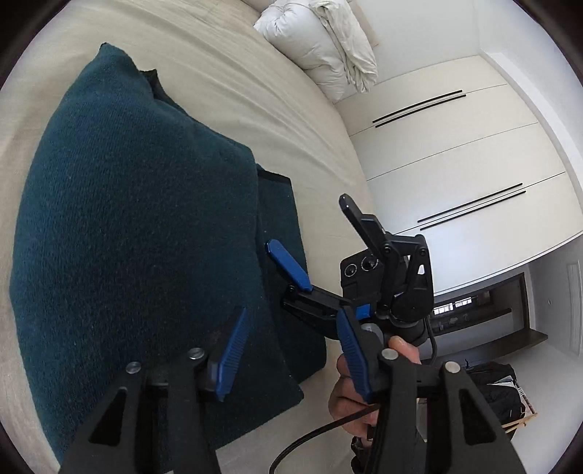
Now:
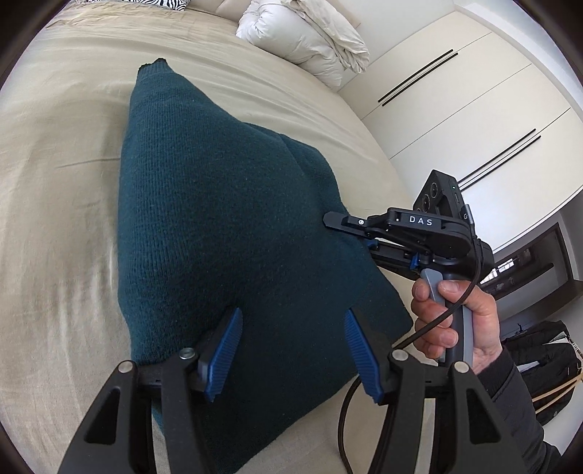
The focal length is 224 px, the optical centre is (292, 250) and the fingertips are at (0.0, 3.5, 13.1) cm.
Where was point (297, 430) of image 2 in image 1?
[231, 451]
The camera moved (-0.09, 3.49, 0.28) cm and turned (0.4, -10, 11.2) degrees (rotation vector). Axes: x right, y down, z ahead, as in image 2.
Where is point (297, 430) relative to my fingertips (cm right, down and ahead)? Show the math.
Match in image 1: (231, 451)
Lens distortion: too large to triangulate
Estimated depth ~ 12.6 cm
Right of the camera ~ 0.4 cm
Down from the camera ~ 13.4 cm
Offset = (right, down, depth) - fingertips = (0.4, 13.4, 12.6) - (0.0, 3.5, 13.1) = (0.4, 9.9, -0.5) cm
If I closed now, would that point be between the fingertips? no
